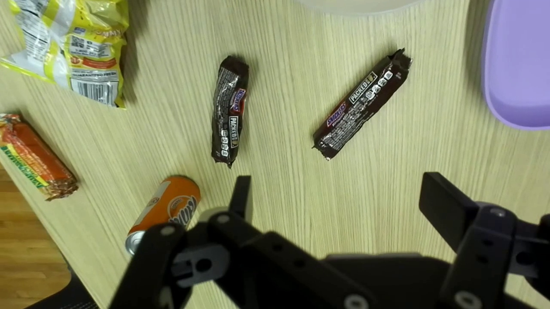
If you measured the brown-wrapped snack bar near (371, 93) with a tape, what would you get along its longest side? Use m. Digits only. 0.133
What gripper opening do I need for the brown-wrapped snack bar near (371, 93)? Use m. Digits only. 0.035
Estimate how far from the lens the can is. Use m. Digits only. 0.364
the depth at the purple plate? Use m. Digits only. 0.314
